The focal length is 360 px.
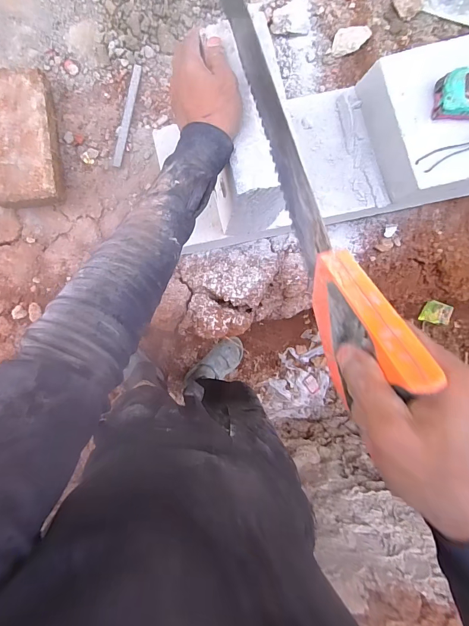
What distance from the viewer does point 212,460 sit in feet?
1.391

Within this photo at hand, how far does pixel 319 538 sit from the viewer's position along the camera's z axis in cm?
84.9

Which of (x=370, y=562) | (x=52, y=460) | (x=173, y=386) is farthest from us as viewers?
(x=173, y=386)

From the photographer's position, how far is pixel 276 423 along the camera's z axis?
4.722ft

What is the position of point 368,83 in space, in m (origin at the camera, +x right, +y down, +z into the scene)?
(0.201, -0.354, 0.537)

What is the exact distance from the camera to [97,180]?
59.8 cm

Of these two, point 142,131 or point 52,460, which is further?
point 142,131

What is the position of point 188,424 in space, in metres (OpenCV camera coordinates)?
(-0.070, 0.154, 0.522)

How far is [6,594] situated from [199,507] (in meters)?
0.168

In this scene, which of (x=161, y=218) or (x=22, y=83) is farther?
(x=22, y=83)

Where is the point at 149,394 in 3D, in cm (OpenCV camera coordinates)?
(-15.9, 14.3, 65.3)

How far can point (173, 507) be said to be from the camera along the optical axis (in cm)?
29.0

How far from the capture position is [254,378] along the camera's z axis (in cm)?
144.7

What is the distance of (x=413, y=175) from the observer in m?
0.511

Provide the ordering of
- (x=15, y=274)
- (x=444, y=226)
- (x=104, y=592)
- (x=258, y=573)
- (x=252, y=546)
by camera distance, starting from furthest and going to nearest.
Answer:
(x=444, y=226)
(x=15, y=274)
(x=252, y=546)
(x=258, y=573)
(x=104, y=592)

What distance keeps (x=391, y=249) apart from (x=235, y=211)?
1.372 feet

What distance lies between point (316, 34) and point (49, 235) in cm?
60.1

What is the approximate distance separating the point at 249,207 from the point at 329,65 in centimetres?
43.2

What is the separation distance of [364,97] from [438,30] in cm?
27.0

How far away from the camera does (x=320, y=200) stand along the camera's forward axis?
0.562 meters

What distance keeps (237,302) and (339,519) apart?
1.926 ft

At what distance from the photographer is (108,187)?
0.604 meters

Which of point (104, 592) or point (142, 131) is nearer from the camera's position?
point (104, 592)
